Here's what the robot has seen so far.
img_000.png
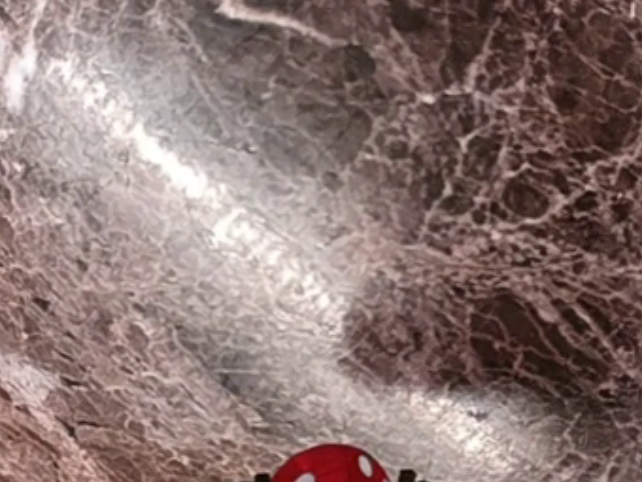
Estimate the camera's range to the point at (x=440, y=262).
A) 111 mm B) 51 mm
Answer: A
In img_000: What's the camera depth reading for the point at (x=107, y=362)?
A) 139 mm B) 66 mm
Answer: A
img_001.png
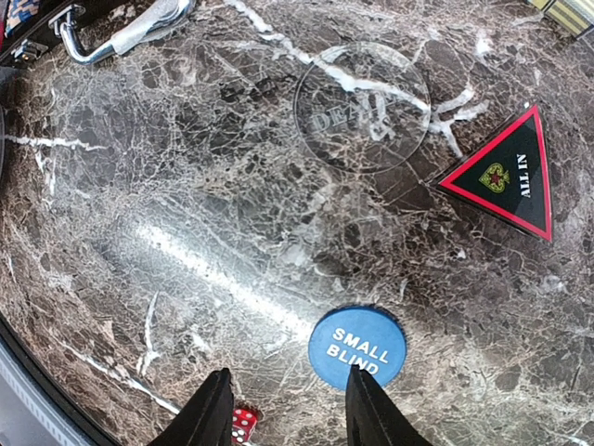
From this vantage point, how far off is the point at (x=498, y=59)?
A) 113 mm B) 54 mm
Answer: A
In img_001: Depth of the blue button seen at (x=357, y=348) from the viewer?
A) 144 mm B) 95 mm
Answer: A
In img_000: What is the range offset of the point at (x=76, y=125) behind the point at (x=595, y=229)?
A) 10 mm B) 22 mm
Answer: B
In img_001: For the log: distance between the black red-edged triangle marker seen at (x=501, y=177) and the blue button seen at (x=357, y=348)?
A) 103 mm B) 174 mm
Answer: A
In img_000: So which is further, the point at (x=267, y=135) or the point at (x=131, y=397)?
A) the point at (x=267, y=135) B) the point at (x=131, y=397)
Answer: B
